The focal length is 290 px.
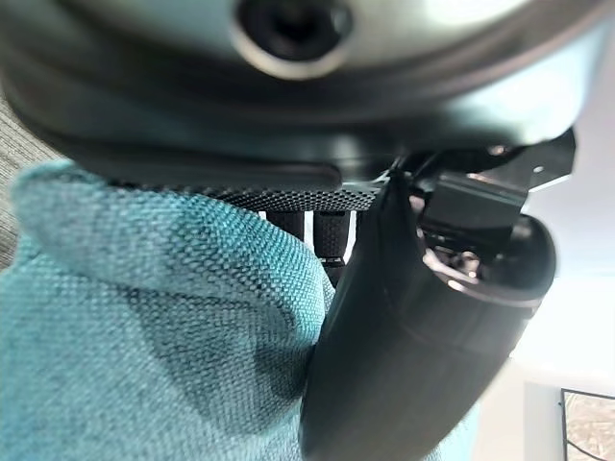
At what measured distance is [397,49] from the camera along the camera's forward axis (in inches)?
1.65

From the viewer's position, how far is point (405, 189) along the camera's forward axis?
0.207ft

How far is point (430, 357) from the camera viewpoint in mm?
61

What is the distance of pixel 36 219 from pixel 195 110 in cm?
4.4

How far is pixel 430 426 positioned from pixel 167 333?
2.68 inches

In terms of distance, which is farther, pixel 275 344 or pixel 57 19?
pixel 275 344

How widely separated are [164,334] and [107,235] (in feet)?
0.09

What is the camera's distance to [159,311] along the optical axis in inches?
2.82

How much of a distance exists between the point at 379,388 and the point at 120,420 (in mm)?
62

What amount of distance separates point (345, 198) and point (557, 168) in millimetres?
55

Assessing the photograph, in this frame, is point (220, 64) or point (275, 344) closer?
point (220, 64)

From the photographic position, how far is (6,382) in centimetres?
6.4

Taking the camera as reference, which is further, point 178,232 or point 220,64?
point 178,232

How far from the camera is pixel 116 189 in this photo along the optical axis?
64 millimetres

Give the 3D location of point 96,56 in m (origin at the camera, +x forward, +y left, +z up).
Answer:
(0.042, 0.032, 0.027)

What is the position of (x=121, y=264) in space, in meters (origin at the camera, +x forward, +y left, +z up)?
(0.063, 0.043, -0.005)

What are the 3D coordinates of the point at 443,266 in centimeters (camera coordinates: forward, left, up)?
(5.6, -2.3, -0.5)

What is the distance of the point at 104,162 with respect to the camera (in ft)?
0.19

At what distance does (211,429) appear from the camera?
7.5 cm

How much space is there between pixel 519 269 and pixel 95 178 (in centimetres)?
9.1

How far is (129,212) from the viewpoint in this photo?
0.06 m
